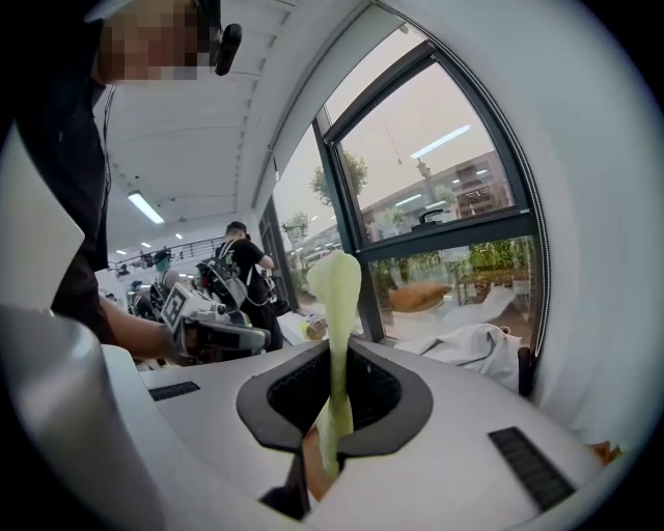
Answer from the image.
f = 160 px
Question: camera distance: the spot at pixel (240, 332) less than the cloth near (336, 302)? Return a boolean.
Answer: false

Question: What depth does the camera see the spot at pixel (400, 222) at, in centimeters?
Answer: about 74.0 cm

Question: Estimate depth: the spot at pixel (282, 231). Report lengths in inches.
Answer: about 85.1 in

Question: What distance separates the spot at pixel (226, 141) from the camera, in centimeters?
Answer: about 148.6 cm

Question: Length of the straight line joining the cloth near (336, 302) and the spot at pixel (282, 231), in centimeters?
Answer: about 226.3 cm

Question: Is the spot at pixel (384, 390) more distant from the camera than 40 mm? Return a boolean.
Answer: true

